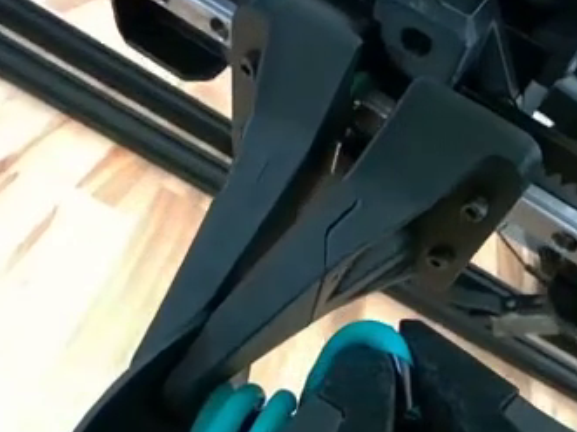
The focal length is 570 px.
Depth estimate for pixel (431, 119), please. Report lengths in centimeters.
12.7 cm.
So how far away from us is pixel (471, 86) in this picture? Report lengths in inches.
5.5 in.
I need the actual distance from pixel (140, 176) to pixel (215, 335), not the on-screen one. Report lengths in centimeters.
34.2 cm.
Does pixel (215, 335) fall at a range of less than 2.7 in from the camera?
No.
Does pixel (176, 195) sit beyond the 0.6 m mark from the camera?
No.
